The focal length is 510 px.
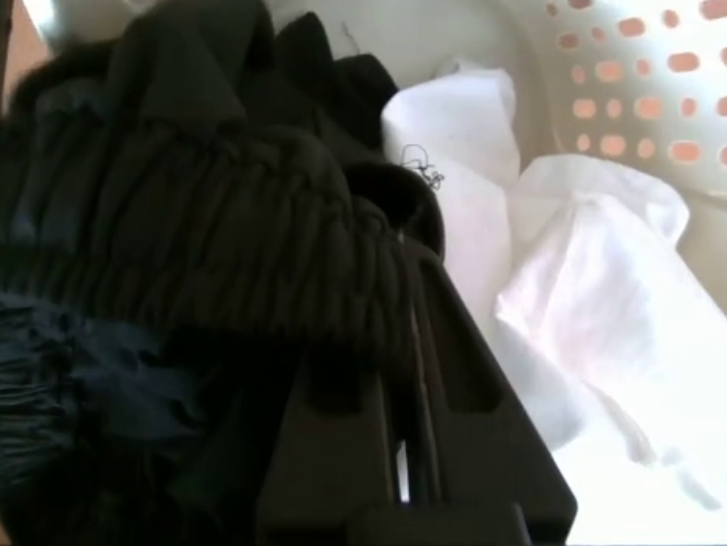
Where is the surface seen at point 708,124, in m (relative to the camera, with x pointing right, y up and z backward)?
(0.238, 0.102, -0.359)

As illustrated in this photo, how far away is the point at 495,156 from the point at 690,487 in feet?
0.925

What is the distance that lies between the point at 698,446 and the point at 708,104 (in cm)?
25.1

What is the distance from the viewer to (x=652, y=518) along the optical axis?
0.204 m

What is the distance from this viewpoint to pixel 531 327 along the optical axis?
0.248 m

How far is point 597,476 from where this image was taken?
0.200 m

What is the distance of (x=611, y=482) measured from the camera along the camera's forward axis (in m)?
0.201

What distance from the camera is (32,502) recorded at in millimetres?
223

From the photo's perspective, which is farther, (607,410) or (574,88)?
(574,88)

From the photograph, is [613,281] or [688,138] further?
[688,138]

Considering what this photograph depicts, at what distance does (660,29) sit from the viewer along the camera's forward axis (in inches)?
14.08

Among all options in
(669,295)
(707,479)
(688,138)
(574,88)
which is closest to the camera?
(707,479)

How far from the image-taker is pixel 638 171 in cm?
36.8

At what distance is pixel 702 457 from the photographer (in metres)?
0.217

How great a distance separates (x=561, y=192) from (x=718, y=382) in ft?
0.515

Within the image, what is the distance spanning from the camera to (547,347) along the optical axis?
240 millimetres

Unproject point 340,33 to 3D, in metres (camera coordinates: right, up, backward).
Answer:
(-0.020, 0.199, -0.424)

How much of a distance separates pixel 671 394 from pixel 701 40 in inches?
9.85

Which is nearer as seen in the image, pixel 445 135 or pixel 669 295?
pixel 669 295

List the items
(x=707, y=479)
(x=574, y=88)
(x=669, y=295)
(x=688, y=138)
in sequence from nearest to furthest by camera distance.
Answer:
(x=707, y=479), (x=669, y=295), (x=688, y=138), (x=574, y=88)

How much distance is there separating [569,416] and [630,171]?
8.96 inches

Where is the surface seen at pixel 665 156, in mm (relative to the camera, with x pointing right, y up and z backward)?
(226, 88, -390)
